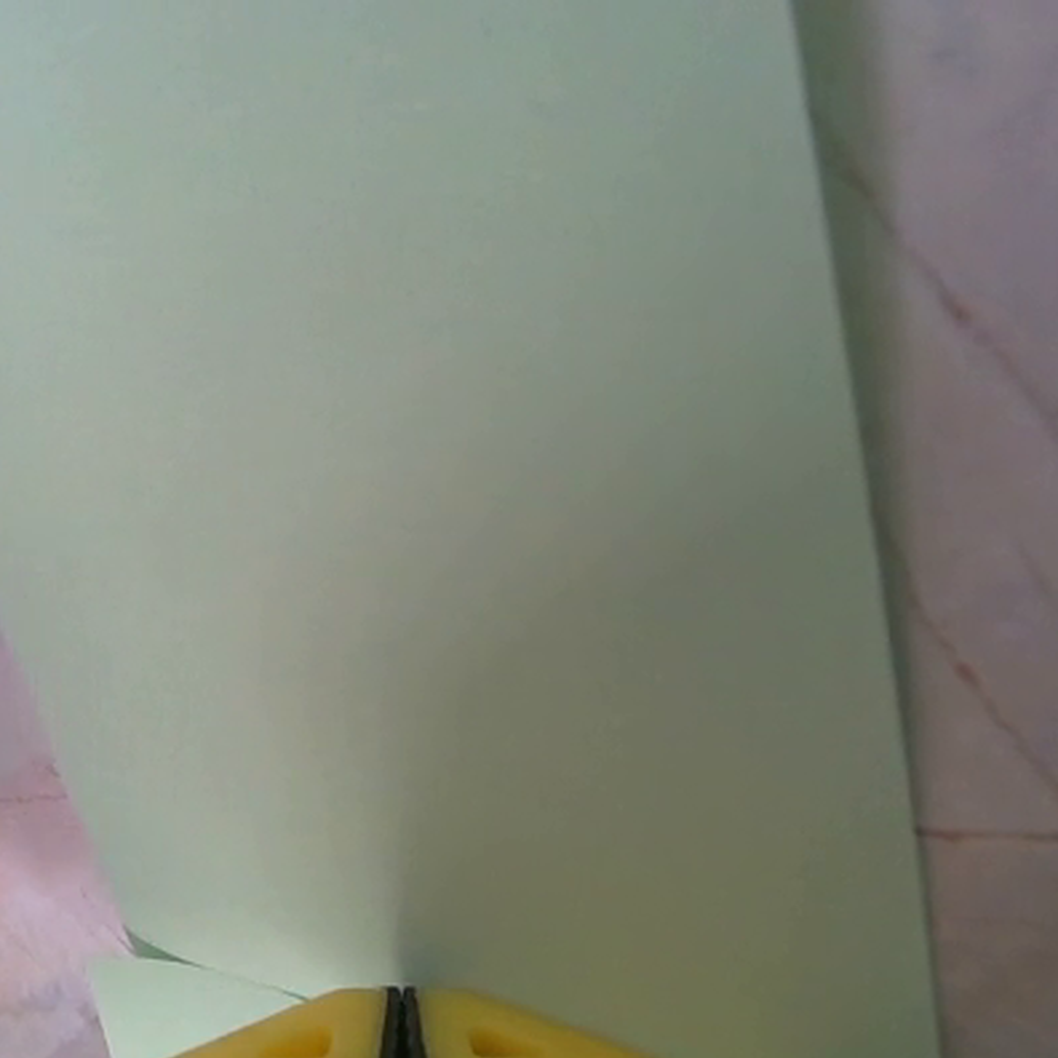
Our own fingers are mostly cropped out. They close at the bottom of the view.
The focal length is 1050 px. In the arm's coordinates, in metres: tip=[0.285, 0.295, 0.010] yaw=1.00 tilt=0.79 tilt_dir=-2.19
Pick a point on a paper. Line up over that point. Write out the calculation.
Paper: pixel (372, 359)
Spot straight below the gripper: (426, 1022)
Error right in the picture ≈ -0.003 m
Error up in the picture ≈ 0.059 m
Picture right, in the arm's axes = (cos(yaw), sin(yaw)) = (cos(1.00), sin(1.00)) = (0.540, 0.841)
Picture up, in the arm's axes = (-sin(yaw), cos(yaw)) = (-0.841, 0.540)
Move = error right × picture right + error up × picture up = -0.003 × (0.540, 0.841) + 0.059 × (-0.841, 0.540) = (-0.051, 0.029) m
New position = tip + move = (0.285, 0.295) + (-0.051, 0.029) = (0.234, 0.324) m
Distance to move = √((-0.051)² + 0.029²) = 0.059 m
Lined up to begin with (within 0.02 m)? 0.059 ≥ 0.02, so no
